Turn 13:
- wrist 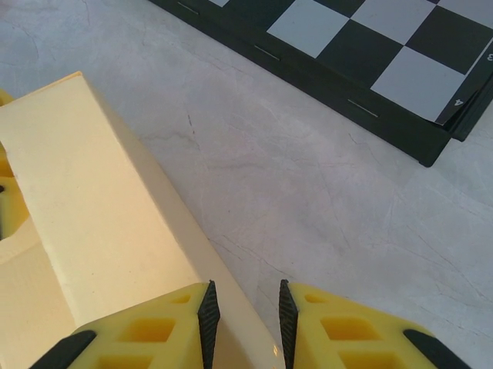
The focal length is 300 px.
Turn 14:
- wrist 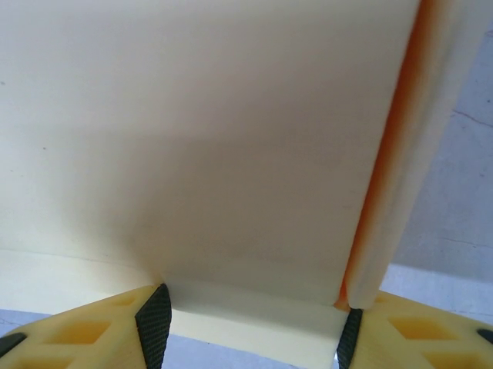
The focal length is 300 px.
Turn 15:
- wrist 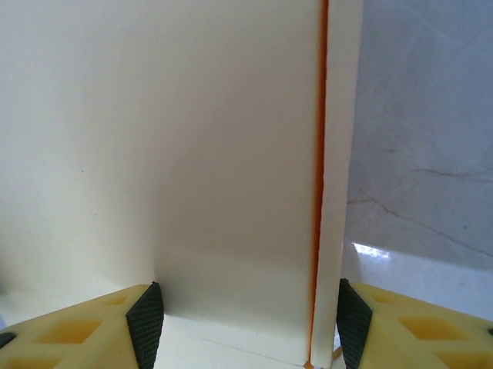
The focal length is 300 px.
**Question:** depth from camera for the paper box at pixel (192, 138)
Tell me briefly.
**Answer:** 76 mm, roughly.

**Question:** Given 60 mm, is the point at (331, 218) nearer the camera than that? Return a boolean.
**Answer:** False

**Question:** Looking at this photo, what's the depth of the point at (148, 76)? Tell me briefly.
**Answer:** About 74 mm from the camera.

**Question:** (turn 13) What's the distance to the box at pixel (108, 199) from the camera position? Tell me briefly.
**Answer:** Somewhere near 111 mm.

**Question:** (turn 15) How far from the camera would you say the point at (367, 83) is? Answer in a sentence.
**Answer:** The camera is 89 mm from the point at (367, 83).

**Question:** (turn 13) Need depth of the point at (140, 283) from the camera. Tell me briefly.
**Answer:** Depth: 101 mm.

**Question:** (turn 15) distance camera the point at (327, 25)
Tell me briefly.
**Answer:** Around 60 mm.

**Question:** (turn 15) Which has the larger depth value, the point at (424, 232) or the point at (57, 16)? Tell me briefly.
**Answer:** Farther: the point at (424, 232)

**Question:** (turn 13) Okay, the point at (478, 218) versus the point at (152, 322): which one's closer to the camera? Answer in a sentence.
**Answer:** The point at (152, 322) is closer to the camera.

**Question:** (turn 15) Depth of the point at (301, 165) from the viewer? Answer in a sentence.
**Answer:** Its depth is about 71 mm.

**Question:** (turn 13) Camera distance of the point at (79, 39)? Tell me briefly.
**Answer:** Roughly 272 mm.

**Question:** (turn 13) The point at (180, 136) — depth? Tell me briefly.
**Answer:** Maybe 231 mm.

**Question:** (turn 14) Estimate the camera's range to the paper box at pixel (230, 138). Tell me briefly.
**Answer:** 68 mm.

